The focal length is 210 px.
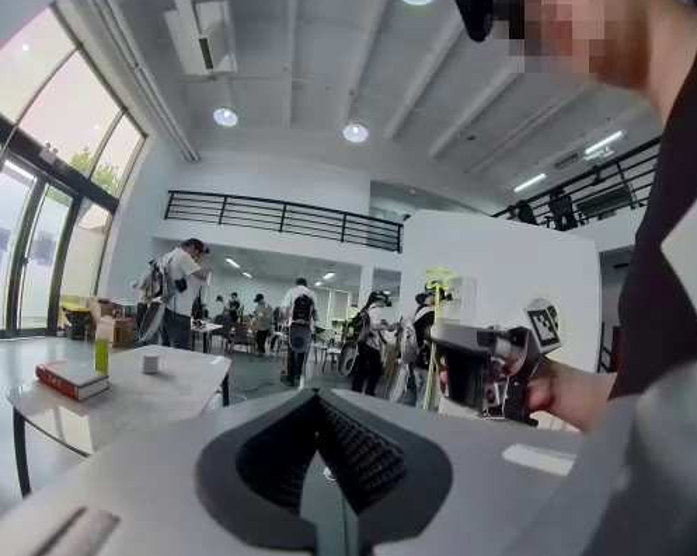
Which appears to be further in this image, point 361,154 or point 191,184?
point 361,154

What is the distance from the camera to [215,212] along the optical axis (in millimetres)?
4333

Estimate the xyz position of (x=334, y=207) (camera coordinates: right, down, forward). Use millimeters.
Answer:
(-321, -1747, 5124)

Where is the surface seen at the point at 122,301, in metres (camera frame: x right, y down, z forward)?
(-4.230, 0.433, 2.650)

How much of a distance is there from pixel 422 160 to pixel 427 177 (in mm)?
572

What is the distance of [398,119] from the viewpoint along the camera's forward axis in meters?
4.775

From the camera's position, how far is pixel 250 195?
15.003 feet

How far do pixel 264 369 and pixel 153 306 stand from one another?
219.4cm

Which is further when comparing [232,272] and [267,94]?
[232,272]

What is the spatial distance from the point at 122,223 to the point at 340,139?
5.657m

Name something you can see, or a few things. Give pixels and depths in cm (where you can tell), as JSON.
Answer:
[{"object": "star stick", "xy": [438, 286]}, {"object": "small pale cup", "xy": [149, 366], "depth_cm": 69.0}]

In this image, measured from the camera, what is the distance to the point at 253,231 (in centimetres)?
437.8

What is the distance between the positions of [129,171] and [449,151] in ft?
26.632

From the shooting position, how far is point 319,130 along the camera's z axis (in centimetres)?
523.3

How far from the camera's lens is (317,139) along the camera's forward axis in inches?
204.05

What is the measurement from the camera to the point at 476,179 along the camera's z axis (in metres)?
6.467

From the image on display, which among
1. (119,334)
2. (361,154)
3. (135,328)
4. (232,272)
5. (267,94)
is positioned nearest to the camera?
(119,334)

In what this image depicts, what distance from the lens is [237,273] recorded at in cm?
733.6
